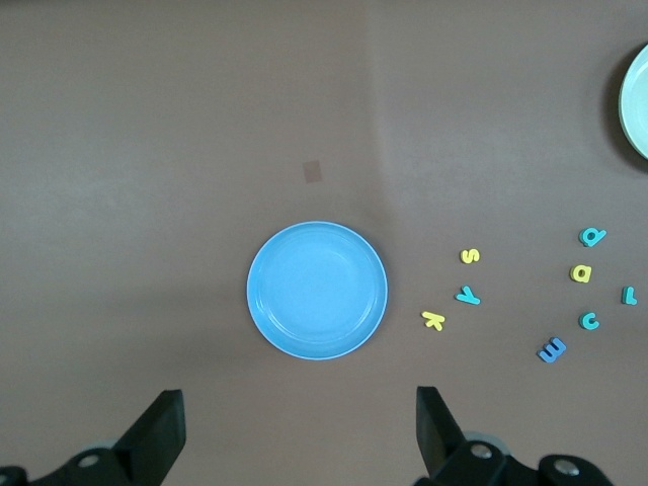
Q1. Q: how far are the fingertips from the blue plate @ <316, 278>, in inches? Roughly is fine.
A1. 16

